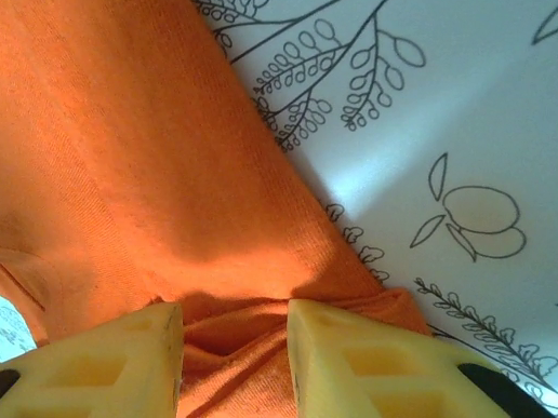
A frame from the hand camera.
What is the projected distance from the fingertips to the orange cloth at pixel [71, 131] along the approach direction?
2.0 cm.

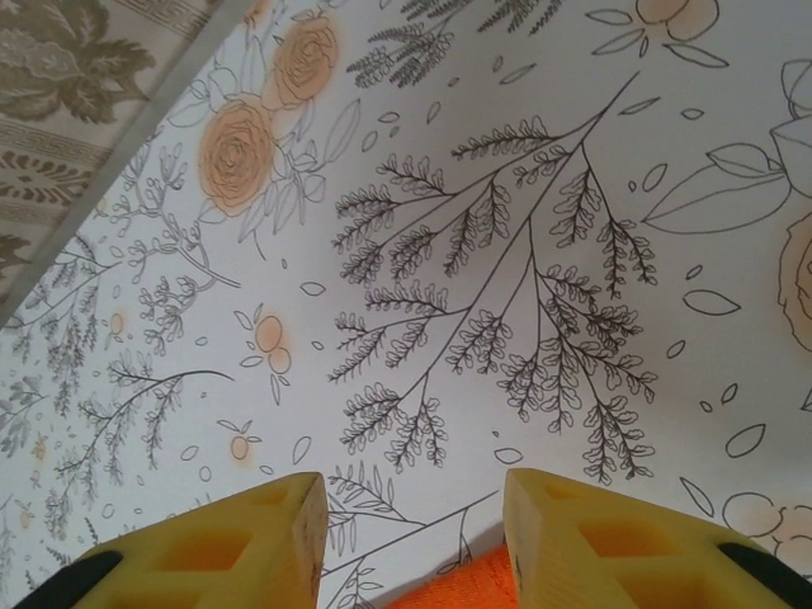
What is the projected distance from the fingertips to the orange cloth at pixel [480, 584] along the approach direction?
1.2 cm.

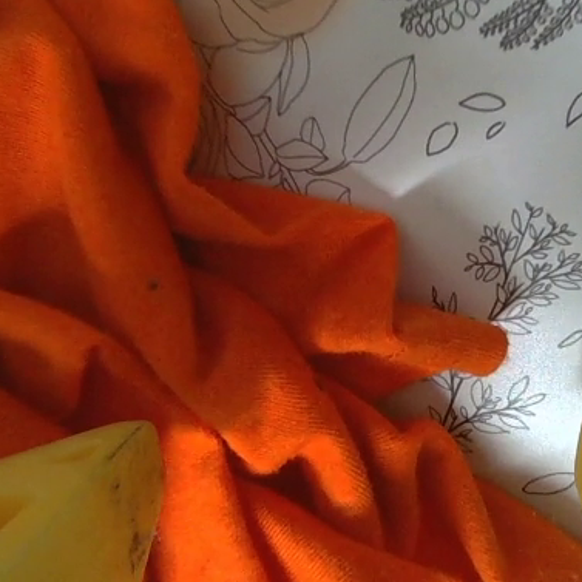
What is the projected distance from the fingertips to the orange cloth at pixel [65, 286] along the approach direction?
1.9 cm.

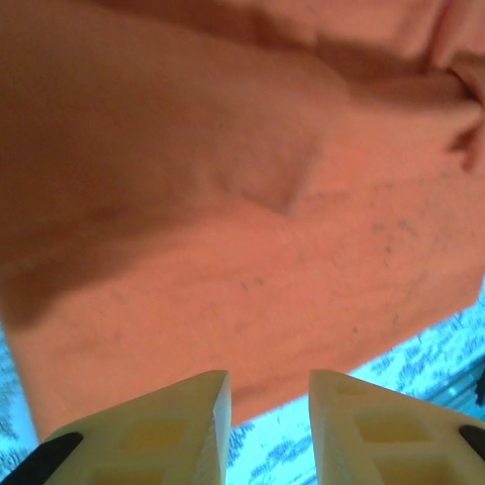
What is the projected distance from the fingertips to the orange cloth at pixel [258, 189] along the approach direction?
4.1 cm.

